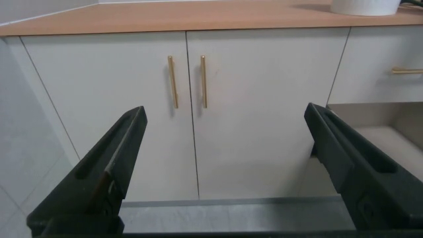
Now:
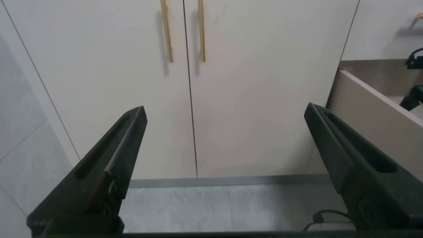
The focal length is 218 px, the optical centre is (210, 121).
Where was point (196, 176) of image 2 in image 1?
[197, 197]
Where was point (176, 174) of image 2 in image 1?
[179, 197]
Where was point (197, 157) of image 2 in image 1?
[199, 182]
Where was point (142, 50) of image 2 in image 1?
[150, 96]
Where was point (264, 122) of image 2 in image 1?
[259, 153]
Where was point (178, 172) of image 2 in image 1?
[181, 194]
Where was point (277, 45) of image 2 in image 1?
[270, 92]
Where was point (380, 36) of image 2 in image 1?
[362, 85]
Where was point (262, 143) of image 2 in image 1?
[258, 171]
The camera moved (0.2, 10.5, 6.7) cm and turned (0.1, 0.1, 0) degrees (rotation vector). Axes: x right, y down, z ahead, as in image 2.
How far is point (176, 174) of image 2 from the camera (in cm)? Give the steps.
In image 1: (179, 197)
Lens distortion: small
Corrected for the turn = (179, 197) rotated by (-0.1, -0.1, 0) degrees = (179, 197)
Disparity in y = 197 - 174 = 23 px
Pixels from centre = 197 - 121 = 76 px
Depth = (focal length * move down - pixels from centre * move ahead) / disparity = (218 * 10.5 - 76 * 6.7) / 23 = (2289 - 509.2) / 23 = 1779.8 / 23 = 77.4 cm
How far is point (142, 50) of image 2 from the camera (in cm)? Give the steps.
In image 1: (150, 96)
Lens distortion: small
Corrected for the turn = (150, 96) rotated by (-0.1, -0.1, 0) degrees = (150, 96)
Disparity in y = 96 - 50 = 46 px
Pixels from centre = 96 - 121 = -25 px
Depth = (focal length * move down - pixels from centre * move ahead) / disparity = (218 * 10.5 - (-25) * 6.7) / 46 = (2289 - (-167.5)) / 46 = 2456.5 / 46 = 53.4 cm
